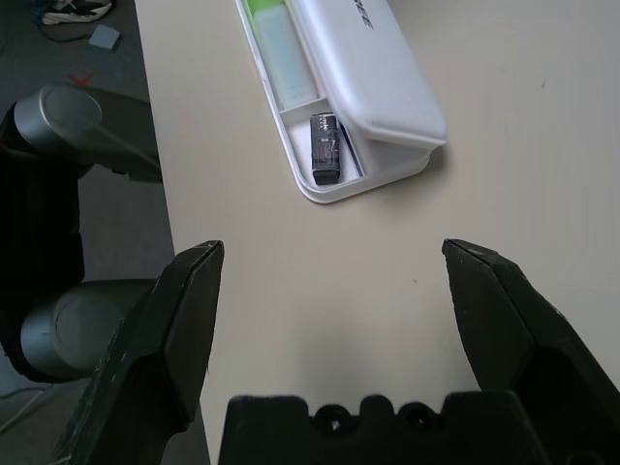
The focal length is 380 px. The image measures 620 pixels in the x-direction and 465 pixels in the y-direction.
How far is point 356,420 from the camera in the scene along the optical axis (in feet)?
0.197

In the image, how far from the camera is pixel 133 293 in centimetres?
39.2

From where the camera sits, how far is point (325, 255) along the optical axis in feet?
0.748

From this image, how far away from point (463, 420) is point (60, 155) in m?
0.470

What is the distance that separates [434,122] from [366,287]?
0.323 feet

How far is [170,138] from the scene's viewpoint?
25.8 cm

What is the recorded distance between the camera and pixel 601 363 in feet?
0.657

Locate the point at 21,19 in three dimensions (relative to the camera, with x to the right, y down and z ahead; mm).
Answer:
(-979, -733, 1317)

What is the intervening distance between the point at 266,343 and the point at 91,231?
3.399ft

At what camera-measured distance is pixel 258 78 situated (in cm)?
26.6

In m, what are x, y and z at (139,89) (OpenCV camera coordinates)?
(-0.518, -0.444, 1.190)

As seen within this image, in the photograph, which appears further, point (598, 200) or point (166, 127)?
point (166, 127)

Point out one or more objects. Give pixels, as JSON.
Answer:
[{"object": "case", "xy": [388, 97]}]

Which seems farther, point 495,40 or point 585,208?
point 495,40

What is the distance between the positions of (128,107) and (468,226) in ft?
1.343

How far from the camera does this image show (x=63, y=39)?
4.186ft

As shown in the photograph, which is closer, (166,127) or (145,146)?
(166,127)

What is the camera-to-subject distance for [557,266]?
21.4 cm
